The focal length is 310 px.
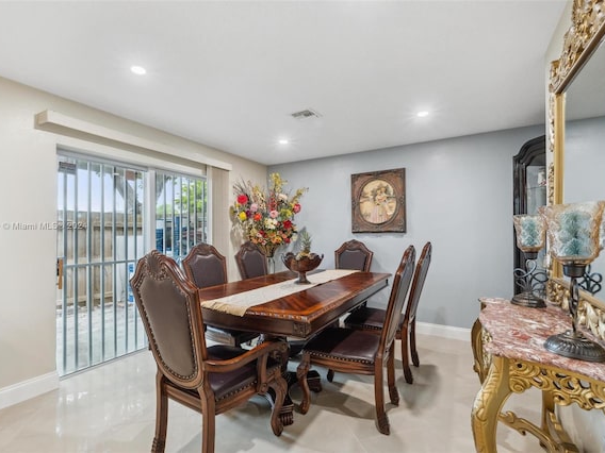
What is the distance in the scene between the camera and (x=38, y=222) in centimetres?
233

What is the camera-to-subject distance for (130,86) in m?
2.31

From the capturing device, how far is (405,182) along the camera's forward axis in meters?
4.02

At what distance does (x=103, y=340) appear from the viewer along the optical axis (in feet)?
9.73

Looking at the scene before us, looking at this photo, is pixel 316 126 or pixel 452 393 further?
pixel 316 126

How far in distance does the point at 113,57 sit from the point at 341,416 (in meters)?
2.77

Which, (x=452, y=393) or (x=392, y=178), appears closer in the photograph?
(x=452, y=393)

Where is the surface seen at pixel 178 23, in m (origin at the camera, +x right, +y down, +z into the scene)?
(-0.67, -1.09, 1.64)

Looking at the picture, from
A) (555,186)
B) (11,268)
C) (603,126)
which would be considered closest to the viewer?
(603,126)

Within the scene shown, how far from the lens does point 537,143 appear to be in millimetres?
2789

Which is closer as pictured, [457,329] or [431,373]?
[431,373]

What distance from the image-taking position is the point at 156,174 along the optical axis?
3363 millimetres

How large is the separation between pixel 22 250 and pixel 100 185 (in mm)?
890

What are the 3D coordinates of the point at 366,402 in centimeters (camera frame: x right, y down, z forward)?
(46, 127, 225)

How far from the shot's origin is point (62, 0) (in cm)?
146

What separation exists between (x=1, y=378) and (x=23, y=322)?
1.24 ft

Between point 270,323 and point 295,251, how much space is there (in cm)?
317

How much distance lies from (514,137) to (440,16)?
239 cm

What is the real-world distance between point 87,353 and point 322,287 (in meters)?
2.30

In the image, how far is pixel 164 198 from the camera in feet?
11.4

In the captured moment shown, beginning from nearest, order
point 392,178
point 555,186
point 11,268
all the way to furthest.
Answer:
1. point 555,186
2. point 11,268
3. point 392,178

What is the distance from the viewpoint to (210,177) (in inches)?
156

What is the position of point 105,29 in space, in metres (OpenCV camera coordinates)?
(-1.08, -1.09, 1.66)
